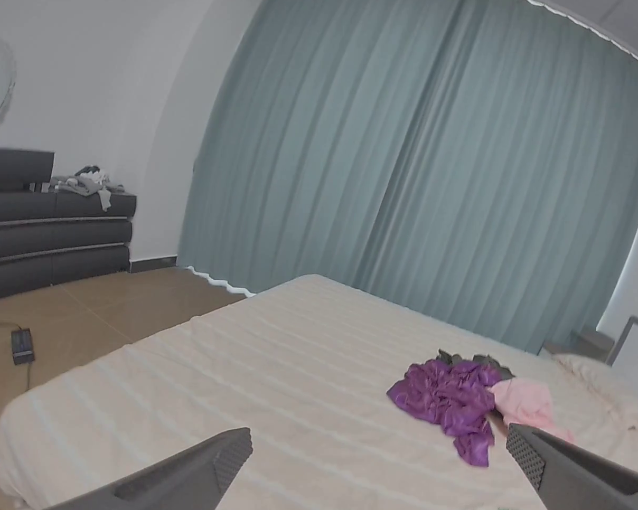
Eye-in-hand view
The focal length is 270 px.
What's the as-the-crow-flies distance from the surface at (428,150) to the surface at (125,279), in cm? 218.3
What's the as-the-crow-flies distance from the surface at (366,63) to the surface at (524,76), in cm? 106.1
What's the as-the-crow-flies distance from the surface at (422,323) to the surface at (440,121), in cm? 126.2
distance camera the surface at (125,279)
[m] 1.790
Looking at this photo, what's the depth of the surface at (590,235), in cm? 126.9
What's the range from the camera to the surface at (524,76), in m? 1.351
